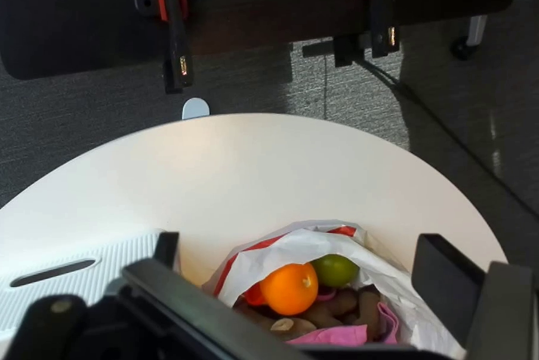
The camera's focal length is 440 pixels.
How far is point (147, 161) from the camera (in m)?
0.565
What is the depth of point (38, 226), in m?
0.560
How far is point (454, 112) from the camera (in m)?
1.447
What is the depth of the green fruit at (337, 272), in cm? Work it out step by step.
True size ≈ 5.0 cm
Edge pixels: (330, 254), (344, 287)
Size in pixels = sqrt((344 - 330)^2 + (287 - 254)^2) = 36 px
Depth = focal length * true size / size in pixels = 440 * 5.0 / 36 = 61.1 cm
